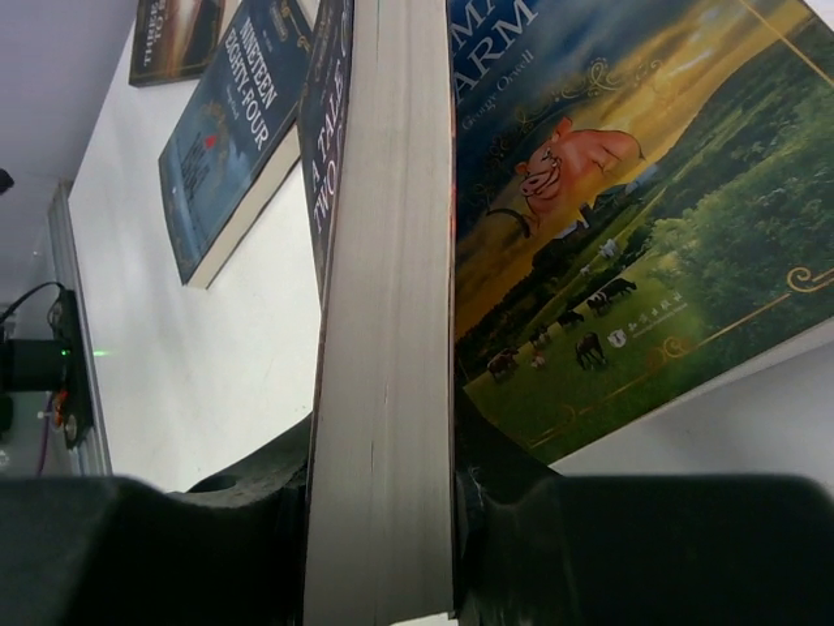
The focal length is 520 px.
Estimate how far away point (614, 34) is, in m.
0.161
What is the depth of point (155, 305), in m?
0.475
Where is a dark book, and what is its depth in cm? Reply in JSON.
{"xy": [385, 326], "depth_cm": 8.1}
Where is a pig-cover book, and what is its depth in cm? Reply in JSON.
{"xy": [613, 183], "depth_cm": 15.8}
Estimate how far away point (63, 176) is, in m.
0.736
